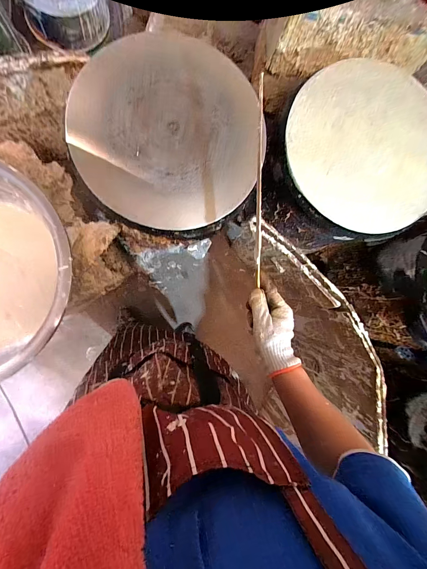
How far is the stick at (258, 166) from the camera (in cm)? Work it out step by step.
Edge pixels: (261, 72), (257, 288)
Actual size ≈ 33.7 cm
Size in the image = √((261 − 257)² + (288 − 72)²) = 216 px
Focal length ≈ 270 px
Depth = focal length × actual size ÷ size in the image = 270 × 33.7 ÷ 216 = 42.1 cm
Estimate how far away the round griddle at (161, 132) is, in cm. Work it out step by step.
Edge pixels: (165, 32), (165, 231)
Actual size ≈ 38.8 cm
Size in the image = 231 − 32 = 199 px
Depth = focal length × actual size ÷ size in the image = 270 × 38.8 ÷ 199 = 52.6 cm
